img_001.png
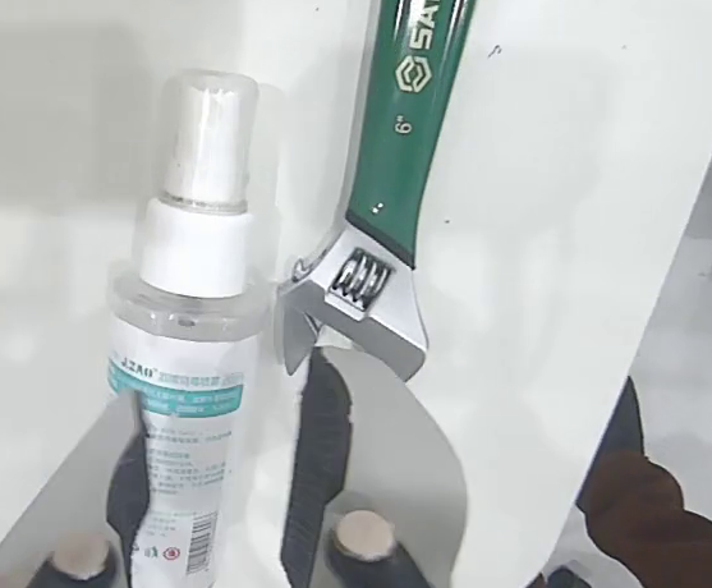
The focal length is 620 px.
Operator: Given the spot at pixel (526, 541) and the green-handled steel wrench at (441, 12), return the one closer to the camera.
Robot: The green-handled steel wrench at (441, 12), it seems.
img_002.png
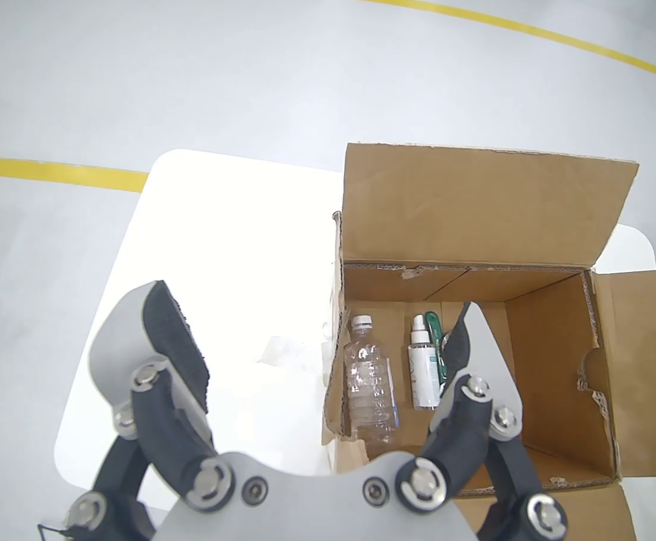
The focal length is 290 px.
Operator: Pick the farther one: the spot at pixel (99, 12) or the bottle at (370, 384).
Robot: The spot at pixel (99, 12), by depth.
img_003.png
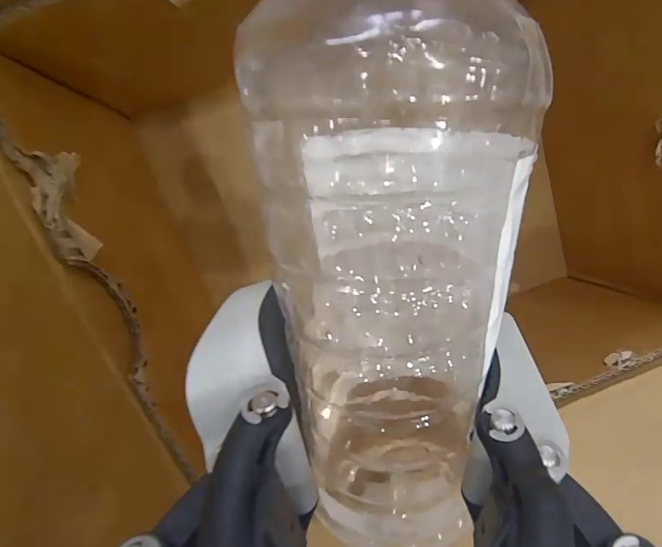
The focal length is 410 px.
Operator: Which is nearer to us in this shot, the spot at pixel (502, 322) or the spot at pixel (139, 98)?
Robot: The spot at pixel (502, 322) is closest.
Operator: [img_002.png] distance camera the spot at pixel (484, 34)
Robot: Around 1607mm.
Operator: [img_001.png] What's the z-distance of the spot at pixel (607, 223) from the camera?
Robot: Roughly 173mm.
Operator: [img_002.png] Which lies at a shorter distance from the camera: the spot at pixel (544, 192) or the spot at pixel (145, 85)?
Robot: That would be the spot at pixel (544, 192).
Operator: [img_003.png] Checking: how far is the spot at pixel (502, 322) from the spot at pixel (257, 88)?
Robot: Close to 86mm.
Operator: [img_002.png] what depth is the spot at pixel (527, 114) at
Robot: Estimated at 1433mm.
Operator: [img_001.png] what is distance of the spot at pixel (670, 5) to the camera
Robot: 159mm or so.
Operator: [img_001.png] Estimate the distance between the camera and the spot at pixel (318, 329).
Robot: It's about 173mm away.
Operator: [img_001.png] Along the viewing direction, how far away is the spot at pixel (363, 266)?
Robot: It's 165mm away.
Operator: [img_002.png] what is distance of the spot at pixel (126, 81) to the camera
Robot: The depth is 1380mm.
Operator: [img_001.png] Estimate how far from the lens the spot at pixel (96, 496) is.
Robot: The depth is 90mm.
